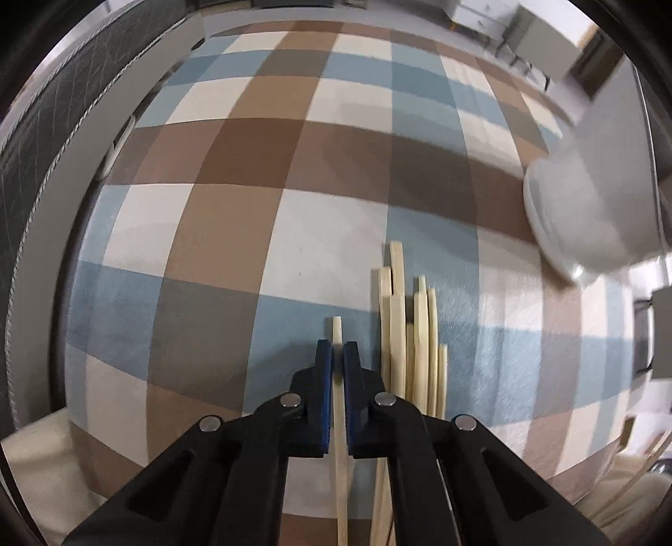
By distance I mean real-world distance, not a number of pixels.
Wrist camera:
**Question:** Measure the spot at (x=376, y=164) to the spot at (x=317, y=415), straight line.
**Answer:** 6 inches

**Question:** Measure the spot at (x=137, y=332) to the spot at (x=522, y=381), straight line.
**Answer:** 9 inches

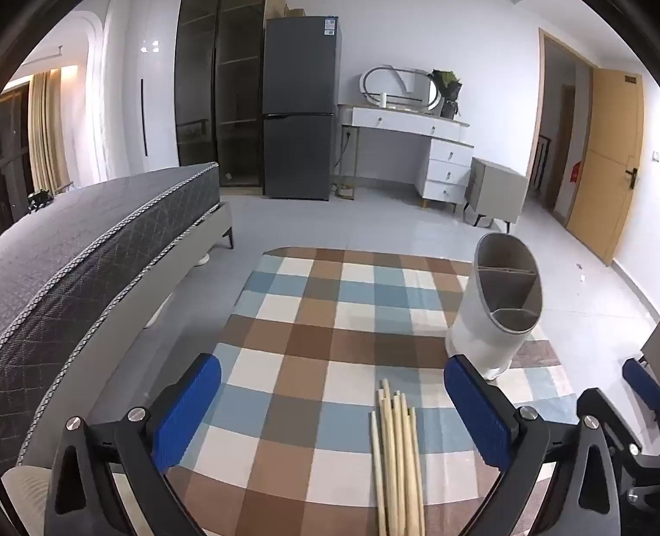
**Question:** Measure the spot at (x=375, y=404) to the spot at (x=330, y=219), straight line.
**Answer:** 56 inches

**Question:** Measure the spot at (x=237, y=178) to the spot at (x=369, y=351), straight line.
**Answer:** 78 inches

